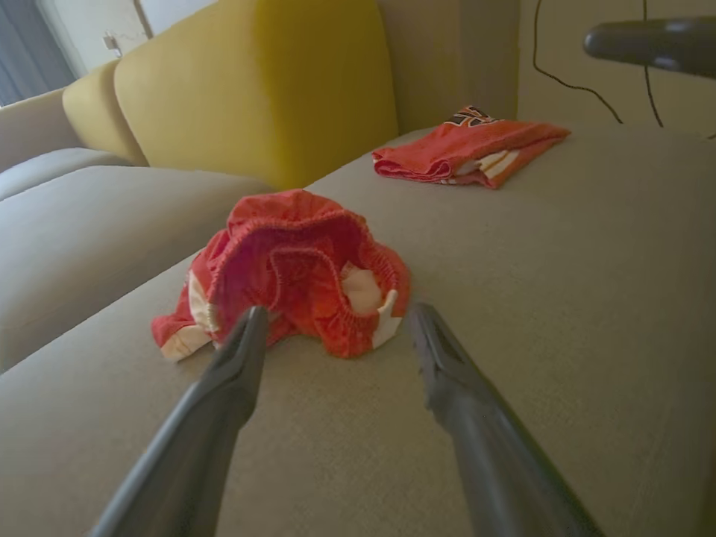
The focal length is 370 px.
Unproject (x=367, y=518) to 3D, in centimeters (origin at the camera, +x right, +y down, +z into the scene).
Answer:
(0.4, 12.1, 17.8)

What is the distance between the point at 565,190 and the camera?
0.389 meters

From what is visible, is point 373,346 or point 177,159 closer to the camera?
point 373,346

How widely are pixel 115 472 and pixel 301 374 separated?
0.125 m

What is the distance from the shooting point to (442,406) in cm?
8.2

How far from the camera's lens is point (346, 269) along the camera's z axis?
26.1cm

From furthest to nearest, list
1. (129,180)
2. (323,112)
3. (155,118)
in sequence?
(155,118) → (129,180) → (323,112)

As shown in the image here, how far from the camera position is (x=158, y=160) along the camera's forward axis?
1333mm

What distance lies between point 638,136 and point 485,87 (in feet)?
1.257

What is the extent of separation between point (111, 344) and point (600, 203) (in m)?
0.481

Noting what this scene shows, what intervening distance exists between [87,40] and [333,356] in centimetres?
299.6

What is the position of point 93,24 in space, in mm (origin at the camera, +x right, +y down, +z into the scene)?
(-1555, -1438, 1962)

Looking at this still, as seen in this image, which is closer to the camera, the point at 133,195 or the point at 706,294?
the point at 706,294

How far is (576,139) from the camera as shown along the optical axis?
49.0 cm

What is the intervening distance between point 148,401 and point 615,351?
1.039 ft

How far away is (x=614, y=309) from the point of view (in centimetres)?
26.7

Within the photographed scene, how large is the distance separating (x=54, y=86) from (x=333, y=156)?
338.9 cm

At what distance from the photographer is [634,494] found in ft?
0.616

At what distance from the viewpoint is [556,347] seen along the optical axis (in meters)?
0.245

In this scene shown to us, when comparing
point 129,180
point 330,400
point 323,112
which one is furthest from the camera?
point 129,180

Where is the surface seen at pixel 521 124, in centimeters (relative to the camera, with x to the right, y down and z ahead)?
(22.1, -19.5, 50.0)

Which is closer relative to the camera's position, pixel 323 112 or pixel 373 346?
pixel 373 346

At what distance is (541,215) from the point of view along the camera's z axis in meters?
0.356
